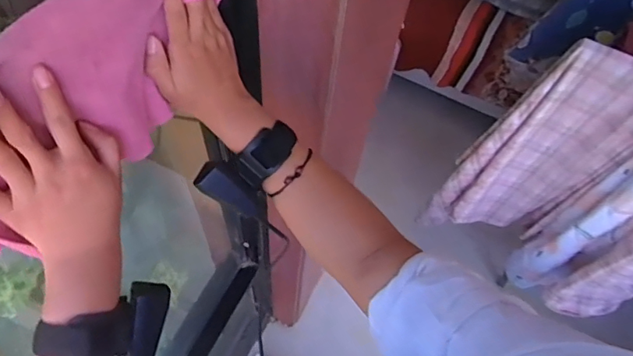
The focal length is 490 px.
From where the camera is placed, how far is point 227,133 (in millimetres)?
453

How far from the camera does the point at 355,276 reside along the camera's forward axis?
1.564 ft

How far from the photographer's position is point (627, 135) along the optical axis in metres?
1.47

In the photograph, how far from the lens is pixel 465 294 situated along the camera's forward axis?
14.73 inches

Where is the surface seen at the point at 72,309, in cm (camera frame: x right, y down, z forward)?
(-17.5, 9.3, 34.9)

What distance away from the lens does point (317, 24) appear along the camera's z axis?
42.3 centimetres

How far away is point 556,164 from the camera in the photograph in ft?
5.58

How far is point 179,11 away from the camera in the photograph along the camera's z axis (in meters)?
0.39

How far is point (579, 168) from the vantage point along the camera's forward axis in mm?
1651

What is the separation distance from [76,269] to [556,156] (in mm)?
1654

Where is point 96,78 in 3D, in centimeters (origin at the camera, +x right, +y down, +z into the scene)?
(-16.1, -7.3, 34.1)

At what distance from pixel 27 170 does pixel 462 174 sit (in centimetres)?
177.4

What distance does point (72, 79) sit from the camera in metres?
0.33

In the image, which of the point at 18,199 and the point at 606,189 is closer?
the point at 18,199

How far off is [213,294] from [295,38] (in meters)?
0.82

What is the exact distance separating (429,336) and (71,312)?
25.7 cm

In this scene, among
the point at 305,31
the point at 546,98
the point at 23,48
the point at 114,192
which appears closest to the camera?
the point at 23,48

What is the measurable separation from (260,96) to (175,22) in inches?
6.75

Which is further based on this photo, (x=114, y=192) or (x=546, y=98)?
(x=546, y=98)

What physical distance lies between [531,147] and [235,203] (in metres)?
1.48

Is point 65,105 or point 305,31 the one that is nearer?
point 65,105

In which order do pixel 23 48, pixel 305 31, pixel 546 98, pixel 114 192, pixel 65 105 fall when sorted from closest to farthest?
pixel 23 48
pixel 65 105
pixel 114 192
pixel 305 31
pixel 546 98

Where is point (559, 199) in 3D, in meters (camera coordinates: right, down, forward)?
(0.870, 0.068, 1.810)
